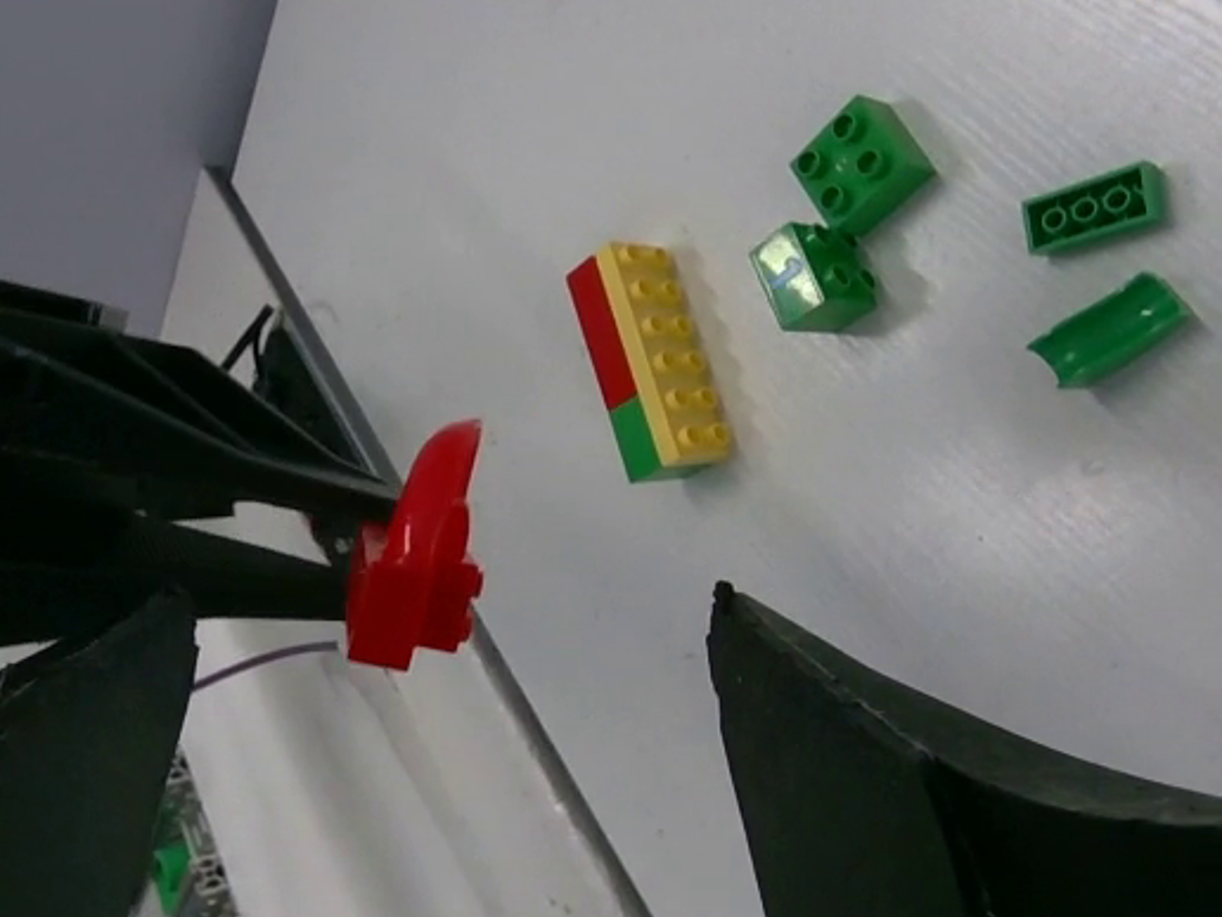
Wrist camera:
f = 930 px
Suppose the camera were aimed squarely at the yellow brick at (657, 330). Which way, left or right, should it pan to center the green brick at (860, 167)? right
Measuring each object's horizontal distance from the right edge of the image, which is closer, the green brick at (860, 167) or the yellow brick at (657, 330)? the green brick
